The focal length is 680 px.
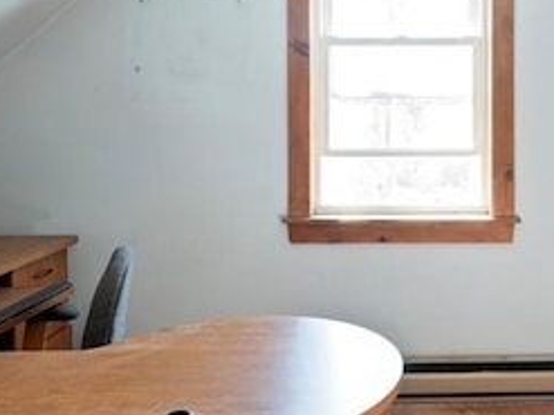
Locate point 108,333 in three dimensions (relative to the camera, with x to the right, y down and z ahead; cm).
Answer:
(-45, 35, 203)

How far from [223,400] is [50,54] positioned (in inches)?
95.2

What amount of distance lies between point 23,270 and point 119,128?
2.53 ft

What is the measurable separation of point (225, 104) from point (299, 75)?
14.3 inches

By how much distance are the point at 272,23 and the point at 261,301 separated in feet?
4.18

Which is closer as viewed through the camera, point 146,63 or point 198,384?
point 198,384

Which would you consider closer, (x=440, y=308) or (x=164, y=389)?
(x=164, y=389)

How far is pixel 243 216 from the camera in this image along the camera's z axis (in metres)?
3.21

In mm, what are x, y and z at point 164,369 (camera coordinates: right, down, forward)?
(-218, 331, 1489)

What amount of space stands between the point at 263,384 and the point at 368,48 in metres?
2.13

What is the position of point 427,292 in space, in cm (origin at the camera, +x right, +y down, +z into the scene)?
(70, 39, 309)

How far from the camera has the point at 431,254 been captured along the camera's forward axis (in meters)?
3.08

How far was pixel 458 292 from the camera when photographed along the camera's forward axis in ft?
10.1

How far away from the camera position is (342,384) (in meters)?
1.34

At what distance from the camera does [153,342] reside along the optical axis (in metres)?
1.66

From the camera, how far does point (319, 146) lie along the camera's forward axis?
320cm

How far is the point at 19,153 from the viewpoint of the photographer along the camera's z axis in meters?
3.35

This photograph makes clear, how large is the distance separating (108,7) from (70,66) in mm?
317

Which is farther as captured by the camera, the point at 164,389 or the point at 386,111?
the point at 386,111

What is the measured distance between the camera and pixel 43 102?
332 centimetres

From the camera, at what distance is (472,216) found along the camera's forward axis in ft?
10.0
